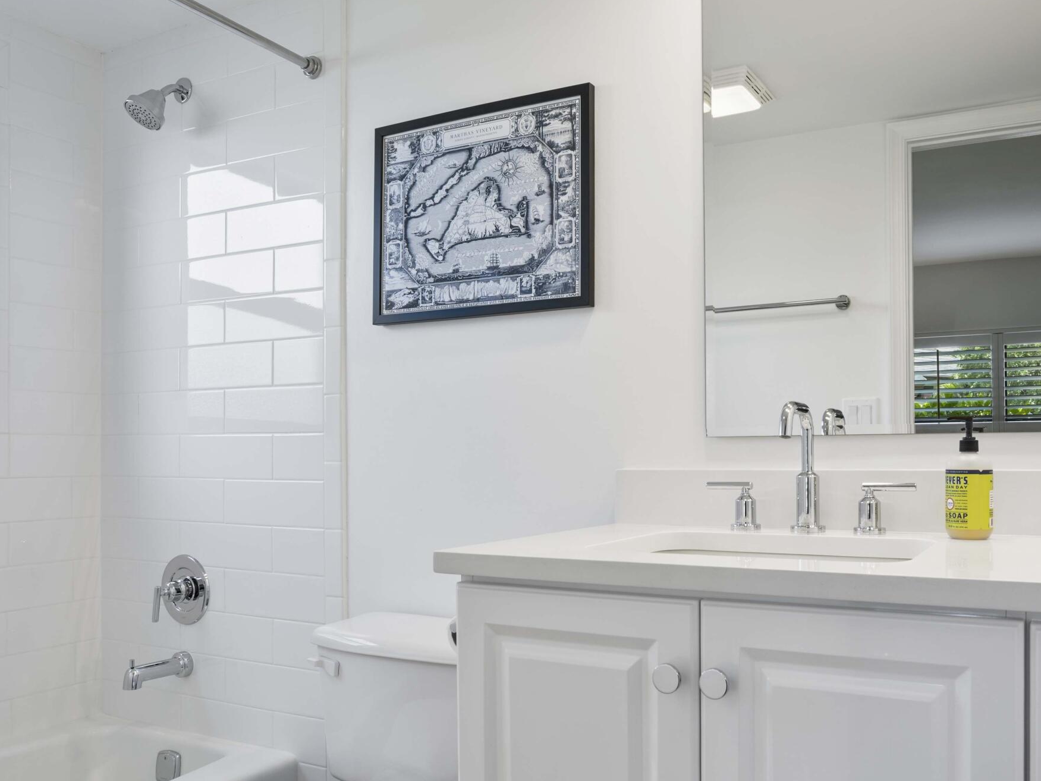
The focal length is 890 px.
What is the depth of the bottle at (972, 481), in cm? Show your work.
Edge pixels: (969, 415), (969, 539)
Real span ≈ 18.9 cm
Span in pixels = 539 − 415 = 124 px
Depth = focal length × real span ÷ span in pixels = 890 × 18.9 ÷ 124 = 135.7 cm
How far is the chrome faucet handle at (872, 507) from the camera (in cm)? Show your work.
Edge pixels: (860, 487), (916, 487)
Real span ≈ 8.6 cm
Span in pixels = 916 − 860 = 56 px
Depth = focal length × real span ÷ span in pixels = 890 × 8.6 ÷ 56 = 136.7 cm
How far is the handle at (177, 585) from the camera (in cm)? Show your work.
Edge pixels: (182, 554), (182, 624)
Real span ≈ 17.3 cm
Span in pixels = 624 − 554 = 70 px
Depth = focal length × real span ÷ span in pixels = 890 × 17.3 ÷ 70 = 220.0 cm
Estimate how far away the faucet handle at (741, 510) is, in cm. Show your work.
Edge pixels: (706, 482), (758, 528)
Real span ≈ 11.7 cm
Span in pixels = √((758 − 706)² + (528 − 482)²) = 69 px
Depth = focal length × real span ÷ span in pixels = 890 × 11.7 ÷ 69 = 150.9 cm
